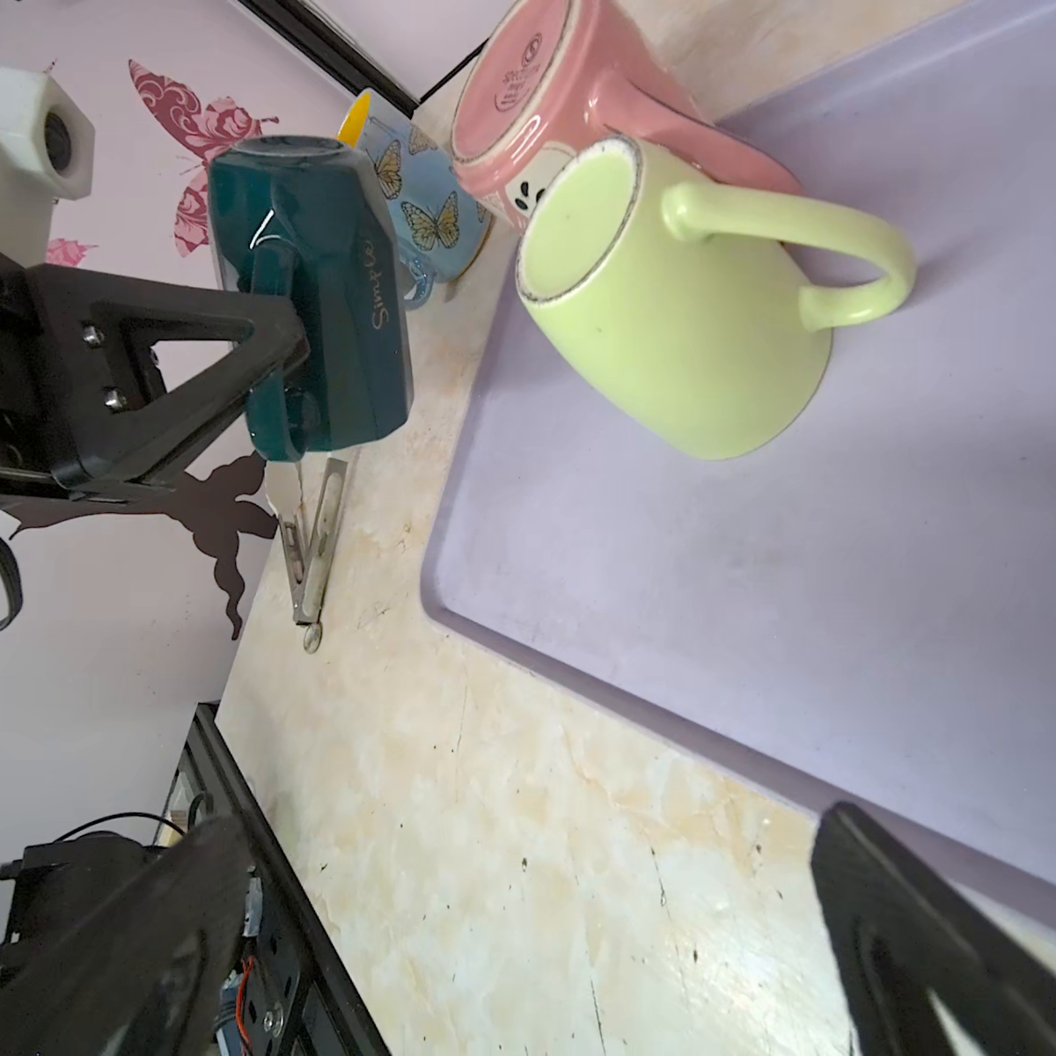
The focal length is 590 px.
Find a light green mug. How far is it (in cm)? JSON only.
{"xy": [666, 291], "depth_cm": 18.7}
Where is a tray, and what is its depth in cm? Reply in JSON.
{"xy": [1023, 610], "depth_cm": 16.5}
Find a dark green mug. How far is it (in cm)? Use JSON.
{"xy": [302, 229], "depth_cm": 22.7}
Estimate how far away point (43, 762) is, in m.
0.631
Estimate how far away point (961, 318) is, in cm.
19.6
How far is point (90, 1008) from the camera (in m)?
0.065
